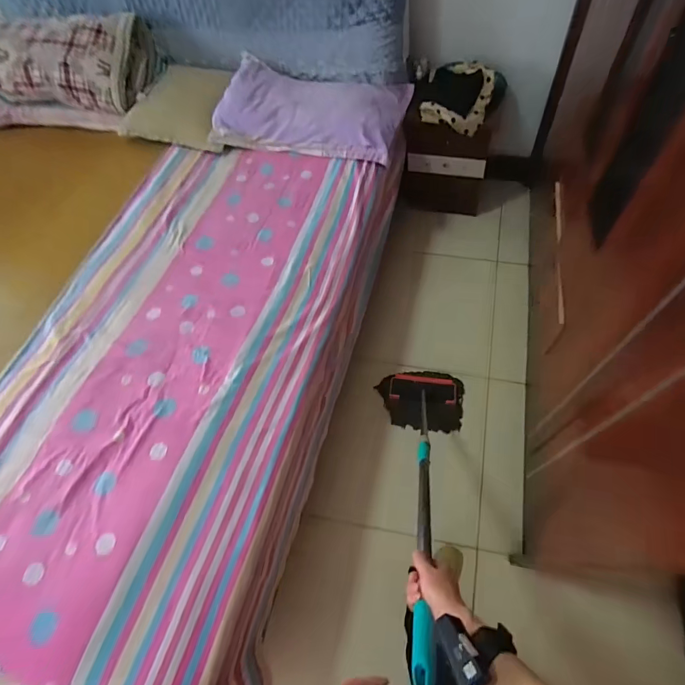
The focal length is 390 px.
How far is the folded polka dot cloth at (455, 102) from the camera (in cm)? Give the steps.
Edge pixels: (479, 62), (457, 133)
Physical size ≈ 29.8 cm
Size in pixels = √((479 - 457)² + (133 - 62)²) = 74 px
Distance = focal length × physical size / size in pixels = 390 × 29.8 / 74 = 157.1 cm
